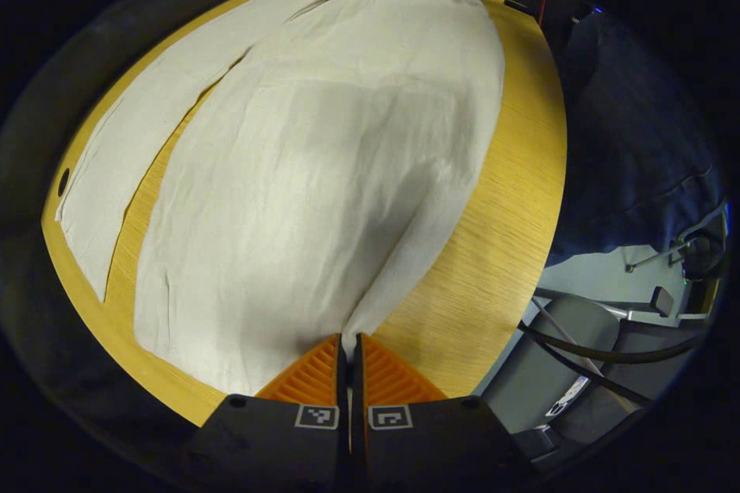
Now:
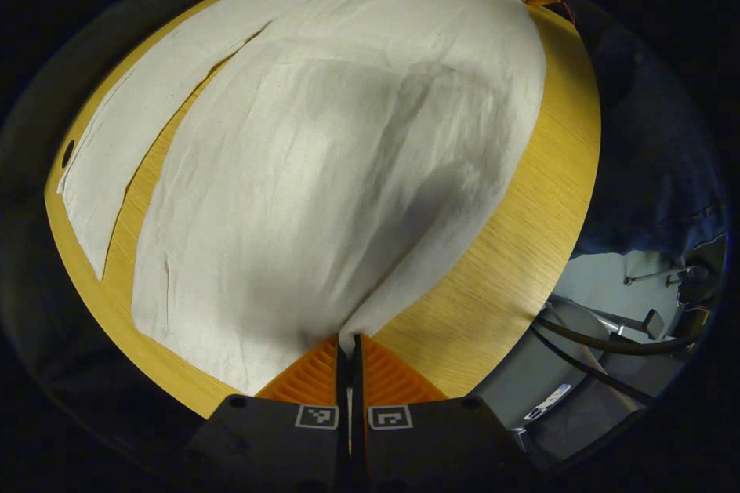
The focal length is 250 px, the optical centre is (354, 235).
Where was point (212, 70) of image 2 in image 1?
[200, 96]
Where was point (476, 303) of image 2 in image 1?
[467, 290]
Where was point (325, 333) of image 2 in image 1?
[324, 333]
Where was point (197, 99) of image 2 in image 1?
[188, 125]
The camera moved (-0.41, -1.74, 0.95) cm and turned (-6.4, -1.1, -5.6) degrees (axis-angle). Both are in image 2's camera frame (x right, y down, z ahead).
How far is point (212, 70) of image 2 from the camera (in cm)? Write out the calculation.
Match in image 1: (200, 96)
Lens distortion: too large to triangulate
Depth by eye ≈ 15.3 cm
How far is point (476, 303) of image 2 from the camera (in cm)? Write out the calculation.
Match in image 1: (467, 290)
Lens distortion: too large to triangulate
Depth by eye ≈ 13.5 cm
